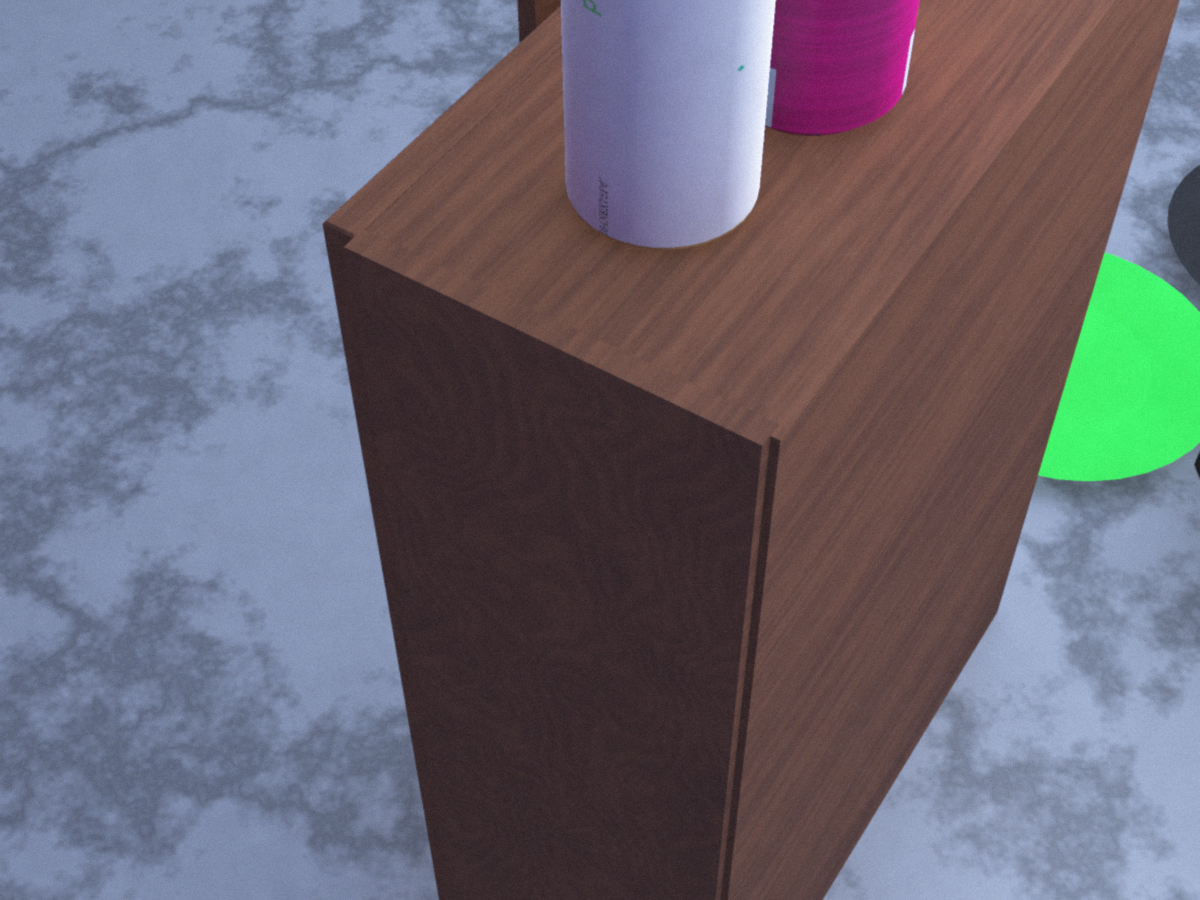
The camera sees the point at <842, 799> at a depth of 0.926 m.
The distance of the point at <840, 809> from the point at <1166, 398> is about 0.490 m.
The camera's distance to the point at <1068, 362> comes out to 0.956 m.
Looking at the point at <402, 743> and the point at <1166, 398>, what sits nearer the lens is the point at <402, 743>.
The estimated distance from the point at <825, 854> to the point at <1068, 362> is 0.301 m.
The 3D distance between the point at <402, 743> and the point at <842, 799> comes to 0.303 m.
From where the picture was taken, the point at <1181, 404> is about 1.255 m away.
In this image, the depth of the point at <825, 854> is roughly 0.957 m.
